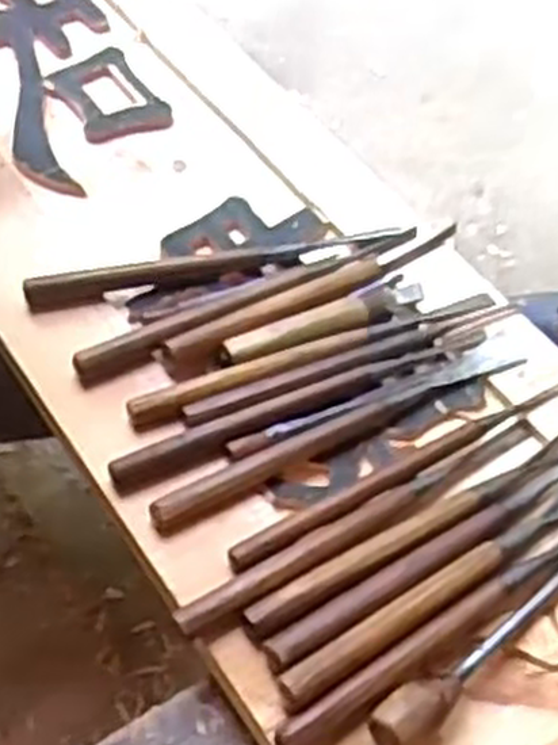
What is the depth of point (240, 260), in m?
0.737
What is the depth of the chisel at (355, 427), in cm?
65.2
